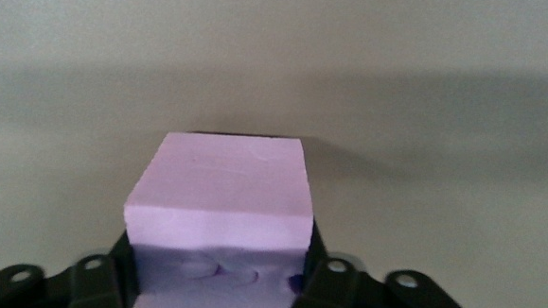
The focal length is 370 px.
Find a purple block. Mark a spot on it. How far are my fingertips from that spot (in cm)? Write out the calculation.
Where the fingertips would meet: pixel (225, 241), depth: about 16.4 cm
Purple block: pixel (219, 208), depth: about 12.0 cm
Forward = object depth - fingertip depth = 12.0 - 16.4 = -4.4 cm
Right of the fingertips: about 0.1 cm
Down from the fingertips: about -2.8 cm
Distance = sqrt(forward^2 + right^2 + down^2) = sqrt((-4.4)^2 + 0.1^2 + (-2.8)^2) = 5.2 cm
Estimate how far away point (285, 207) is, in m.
0.123
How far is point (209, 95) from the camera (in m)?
0.176
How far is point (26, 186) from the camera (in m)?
0.192
